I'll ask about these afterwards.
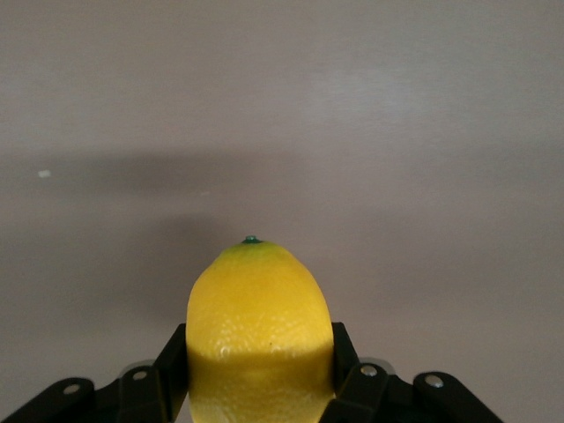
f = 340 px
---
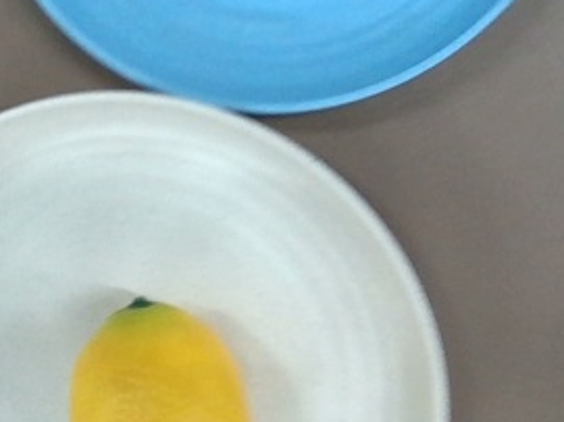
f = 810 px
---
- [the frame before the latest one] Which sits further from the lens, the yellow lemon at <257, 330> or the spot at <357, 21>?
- The spot at <357, 21>.
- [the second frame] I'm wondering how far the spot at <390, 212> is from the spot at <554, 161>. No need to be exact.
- ~6 centimeters.
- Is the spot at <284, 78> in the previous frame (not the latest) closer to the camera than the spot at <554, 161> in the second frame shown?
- Yes.
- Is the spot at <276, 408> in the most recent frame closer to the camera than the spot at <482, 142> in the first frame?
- No.
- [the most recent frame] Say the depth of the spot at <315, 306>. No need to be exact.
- ~30 centimeters.
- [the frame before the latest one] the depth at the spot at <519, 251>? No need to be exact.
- ~28 centimeters.
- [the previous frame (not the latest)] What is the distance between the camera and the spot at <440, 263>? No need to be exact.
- ~28 centimeters.
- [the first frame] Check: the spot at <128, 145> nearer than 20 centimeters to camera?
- No.
